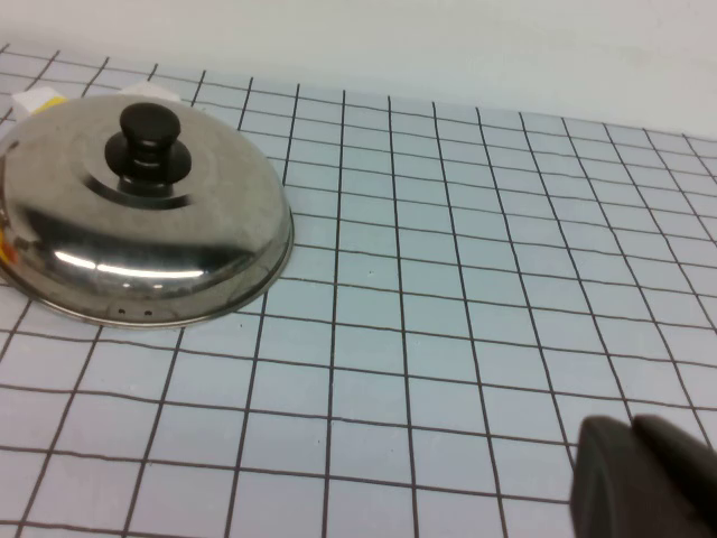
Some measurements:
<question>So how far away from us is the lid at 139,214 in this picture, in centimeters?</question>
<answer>Maybe 44.2 cm.</answer>
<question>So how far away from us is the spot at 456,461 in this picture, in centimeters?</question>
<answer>Maybe 41.1 cm.</answer>
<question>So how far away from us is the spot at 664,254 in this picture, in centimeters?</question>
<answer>Maybe 62.3 cm.</answer>
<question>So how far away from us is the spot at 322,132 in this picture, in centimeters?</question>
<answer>Maybe 67.7 cm.</answer>
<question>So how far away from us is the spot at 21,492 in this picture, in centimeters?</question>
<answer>Maybe 34.8 cm.</answer>
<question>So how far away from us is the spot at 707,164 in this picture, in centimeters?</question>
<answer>Maybe 78.2 cm.</answer>
